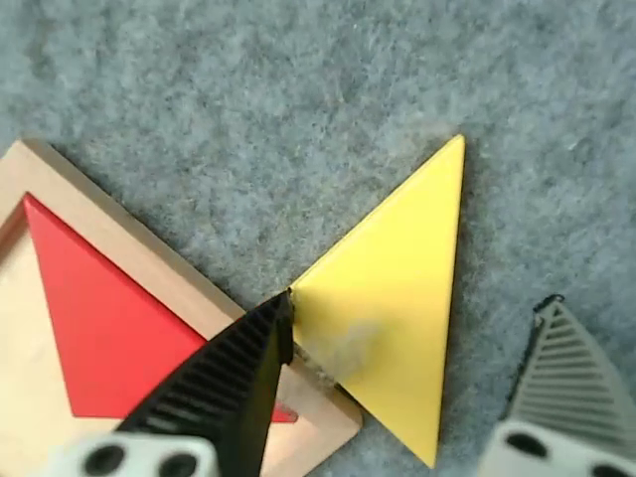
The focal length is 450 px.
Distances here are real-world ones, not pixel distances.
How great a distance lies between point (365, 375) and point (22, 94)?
117mm

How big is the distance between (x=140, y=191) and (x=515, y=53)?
100 mm

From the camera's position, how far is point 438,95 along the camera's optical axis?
10.8 centimetres

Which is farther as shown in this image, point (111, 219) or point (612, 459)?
point (111, 219)

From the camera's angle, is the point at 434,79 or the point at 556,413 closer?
the point at 556,413

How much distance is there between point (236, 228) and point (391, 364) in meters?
0.056

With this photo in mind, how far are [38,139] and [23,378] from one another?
7.5cm

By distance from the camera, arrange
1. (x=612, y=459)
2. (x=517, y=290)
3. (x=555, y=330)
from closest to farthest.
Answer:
(x=612, y=459) → (x=555, y=330) → (x=517, y=290)

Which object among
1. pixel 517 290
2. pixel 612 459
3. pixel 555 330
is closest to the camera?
pixel 612 459

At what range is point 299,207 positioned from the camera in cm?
11.9

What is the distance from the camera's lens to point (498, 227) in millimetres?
117

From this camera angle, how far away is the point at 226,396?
0.091 metres

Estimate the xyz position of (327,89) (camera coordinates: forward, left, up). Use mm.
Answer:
(110, -2, 36)

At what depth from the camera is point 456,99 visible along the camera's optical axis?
0.355ft

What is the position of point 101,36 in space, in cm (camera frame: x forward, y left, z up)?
(11.0, 5.3, 5.0)

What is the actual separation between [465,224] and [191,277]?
0.245ft

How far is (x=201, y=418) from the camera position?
0.084m

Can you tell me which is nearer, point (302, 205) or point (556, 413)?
point (556, 413)

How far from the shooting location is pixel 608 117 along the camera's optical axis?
107 mm

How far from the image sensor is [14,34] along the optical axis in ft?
0.365

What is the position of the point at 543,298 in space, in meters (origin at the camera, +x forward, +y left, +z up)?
(0.122, -0.061, -0.016)

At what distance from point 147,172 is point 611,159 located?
11.7cm

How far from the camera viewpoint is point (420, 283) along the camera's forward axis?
11.4 centimetres
